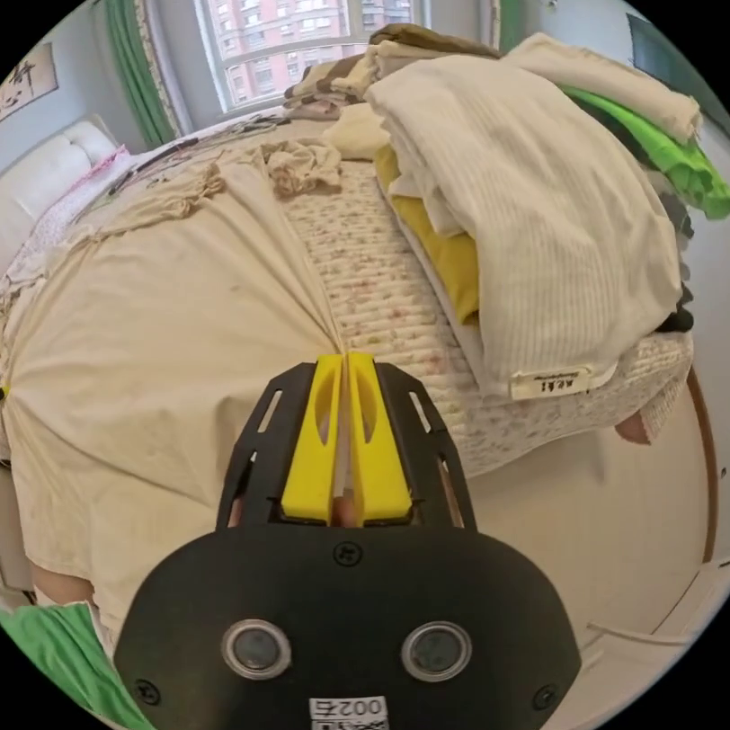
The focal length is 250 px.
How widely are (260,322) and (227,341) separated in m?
0.035

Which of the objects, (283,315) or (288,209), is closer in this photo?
(283,315)

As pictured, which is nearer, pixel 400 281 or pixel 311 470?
pixel 311 470

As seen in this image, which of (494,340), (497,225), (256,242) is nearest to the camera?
(497,225)

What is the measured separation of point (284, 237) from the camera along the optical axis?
0.262 meters

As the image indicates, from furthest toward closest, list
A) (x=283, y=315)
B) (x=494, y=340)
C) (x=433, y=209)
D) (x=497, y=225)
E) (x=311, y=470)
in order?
(x=283, y=315) → (x=433, y=209) → (x=494, y=340) → (x=497, y=225) → (x=311, y=470)

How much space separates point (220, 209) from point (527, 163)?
394 mm

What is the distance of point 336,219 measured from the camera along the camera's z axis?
0.270m

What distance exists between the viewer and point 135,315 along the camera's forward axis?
224 mm

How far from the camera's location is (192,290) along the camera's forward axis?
23.6 centimetres

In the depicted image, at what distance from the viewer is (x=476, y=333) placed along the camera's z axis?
0.168 meters

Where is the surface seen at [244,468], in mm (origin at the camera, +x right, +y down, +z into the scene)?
(-35, 31, 66)

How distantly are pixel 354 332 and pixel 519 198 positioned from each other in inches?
5.75

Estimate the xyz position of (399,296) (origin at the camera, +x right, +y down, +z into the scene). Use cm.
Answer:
(3.0, -5.9, 20.9)

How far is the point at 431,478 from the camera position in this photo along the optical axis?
0.067 metres

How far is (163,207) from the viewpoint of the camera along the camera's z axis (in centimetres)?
33.2

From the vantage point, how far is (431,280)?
20.9 cm

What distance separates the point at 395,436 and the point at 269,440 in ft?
0.132

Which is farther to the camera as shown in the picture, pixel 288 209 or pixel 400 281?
pixel 288 209

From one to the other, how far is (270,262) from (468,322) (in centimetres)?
20.6

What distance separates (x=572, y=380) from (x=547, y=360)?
0.078ft

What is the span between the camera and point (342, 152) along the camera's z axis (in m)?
0.364

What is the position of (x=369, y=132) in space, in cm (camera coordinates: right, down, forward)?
(1.4, -41.2, 33.5)
